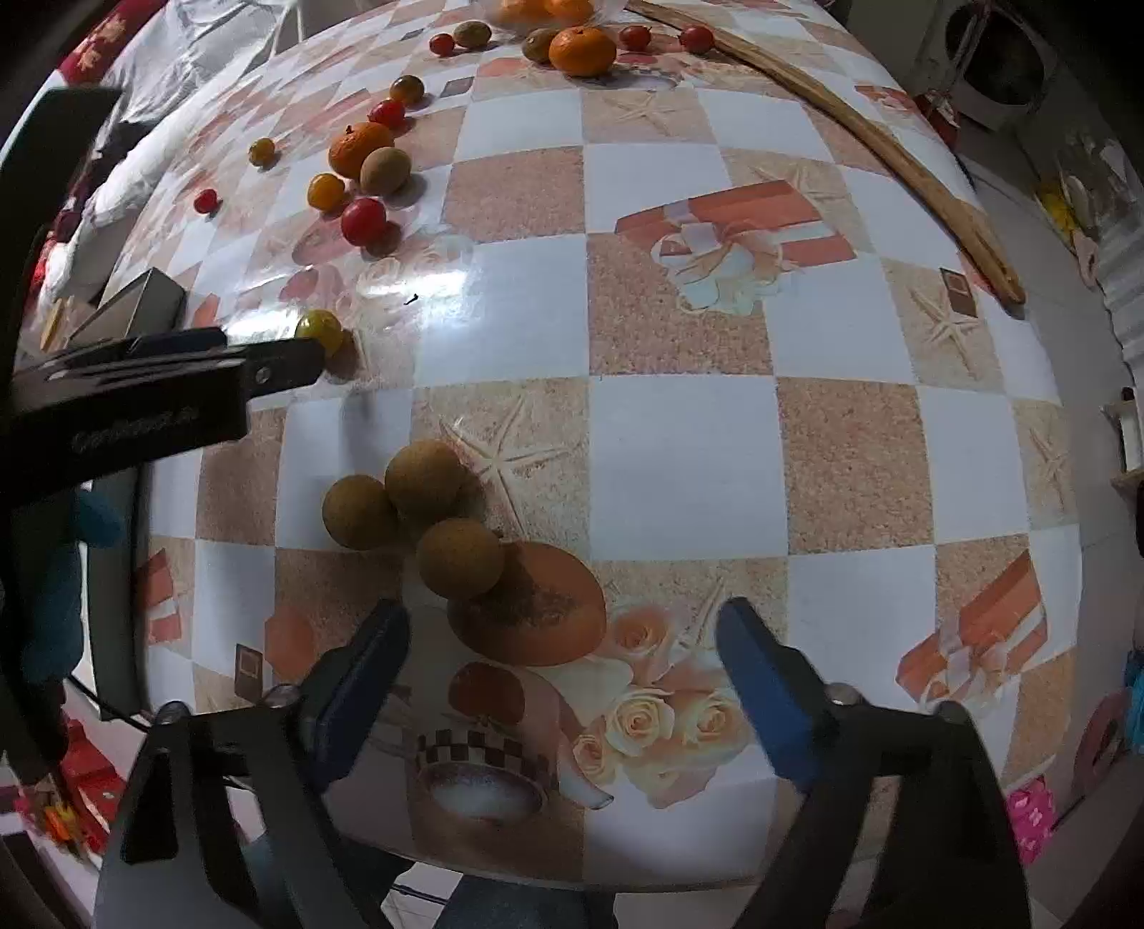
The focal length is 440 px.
Input: Would shoving the small orange fruit at <359, 140> leftward bring it closer to the middle of the picture?
Output: no
Input: If the picture were flipped upside down, would the brown fruit at <458, 553> be below the red tomato at <363, 221>?
Output: no
